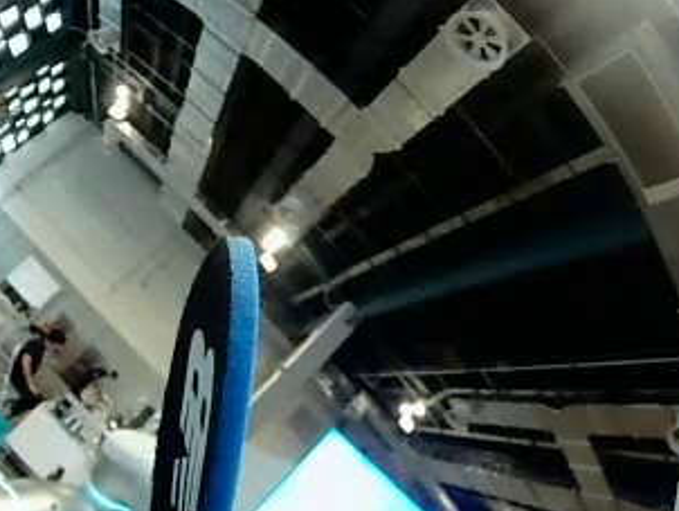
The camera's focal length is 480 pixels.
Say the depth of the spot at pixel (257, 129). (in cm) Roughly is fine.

686

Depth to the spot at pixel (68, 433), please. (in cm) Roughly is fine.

321

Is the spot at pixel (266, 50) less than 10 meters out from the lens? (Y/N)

Y

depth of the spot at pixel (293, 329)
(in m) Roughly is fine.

8.58

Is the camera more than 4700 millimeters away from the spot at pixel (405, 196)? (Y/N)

Y

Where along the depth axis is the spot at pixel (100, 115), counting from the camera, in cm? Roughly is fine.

860

